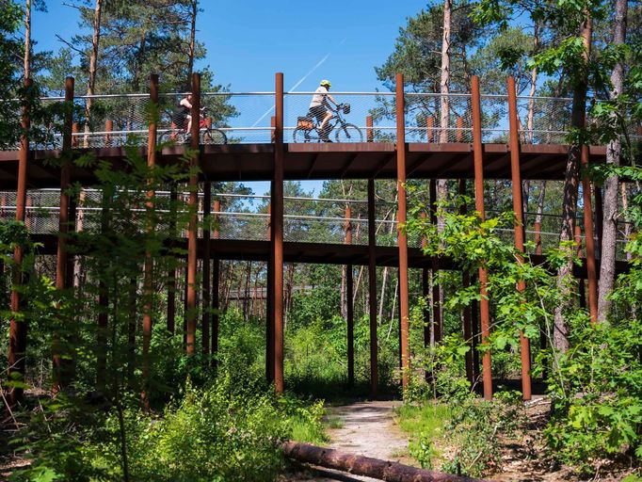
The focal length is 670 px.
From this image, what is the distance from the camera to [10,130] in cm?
1262

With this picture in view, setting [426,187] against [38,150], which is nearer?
[38,150]

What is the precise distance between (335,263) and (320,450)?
11896mm

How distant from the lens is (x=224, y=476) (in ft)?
23.5

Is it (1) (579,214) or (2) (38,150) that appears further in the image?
(1) (579,214)

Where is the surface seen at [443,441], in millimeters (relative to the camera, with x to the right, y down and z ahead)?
(1743, 2852, 9570)

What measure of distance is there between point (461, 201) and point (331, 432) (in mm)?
4577

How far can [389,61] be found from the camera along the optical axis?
33531 mm

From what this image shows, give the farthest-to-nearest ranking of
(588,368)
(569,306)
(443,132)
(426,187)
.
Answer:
(426,187) → (443,132) → (569,306) → (588,368)

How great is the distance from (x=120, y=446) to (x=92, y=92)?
65.5ft

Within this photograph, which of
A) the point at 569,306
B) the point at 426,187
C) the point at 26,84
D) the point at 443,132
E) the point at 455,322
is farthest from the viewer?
the point at 426,187

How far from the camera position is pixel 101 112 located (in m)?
13.6

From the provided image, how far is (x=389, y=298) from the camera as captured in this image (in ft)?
132

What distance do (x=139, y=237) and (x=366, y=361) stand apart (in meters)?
19.1

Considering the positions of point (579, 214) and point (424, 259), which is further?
point (579, 214)

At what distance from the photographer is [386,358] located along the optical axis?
66.5 feet

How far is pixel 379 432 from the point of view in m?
10.9

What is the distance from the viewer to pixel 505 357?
9.31 m

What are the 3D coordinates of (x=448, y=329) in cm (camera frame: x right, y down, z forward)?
(503, 347, 2658)

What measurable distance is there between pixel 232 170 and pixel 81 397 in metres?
10.9

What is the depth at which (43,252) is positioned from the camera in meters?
18.8

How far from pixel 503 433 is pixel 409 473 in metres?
3.15

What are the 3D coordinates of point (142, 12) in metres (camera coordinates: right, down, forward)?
(-8.10, -10.37, 30.62)
